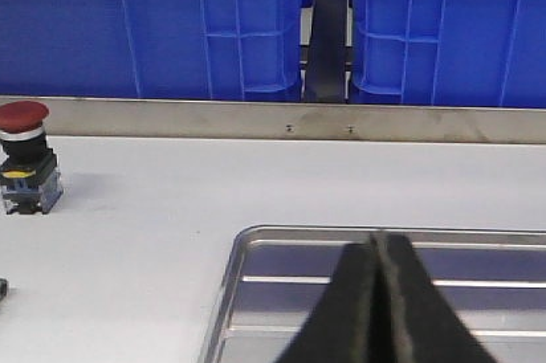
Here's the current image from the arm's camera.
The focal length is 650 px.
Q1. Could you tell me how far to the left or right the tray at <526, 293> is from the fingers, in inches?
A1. Estimate: 4 in right.

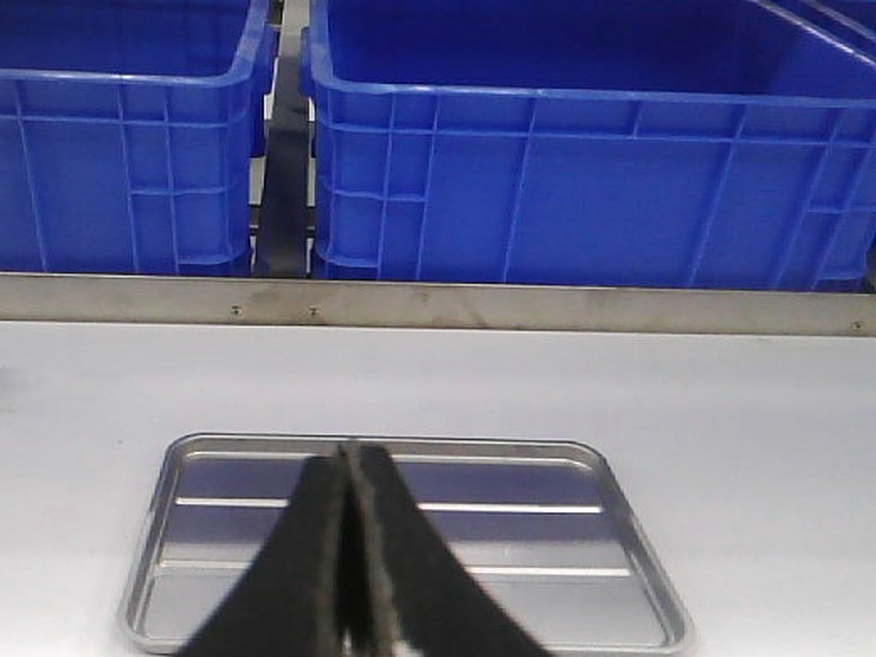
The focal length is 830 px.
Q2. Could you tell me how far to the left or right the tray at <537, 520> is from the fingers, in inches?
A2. Estimate: 4 in right.

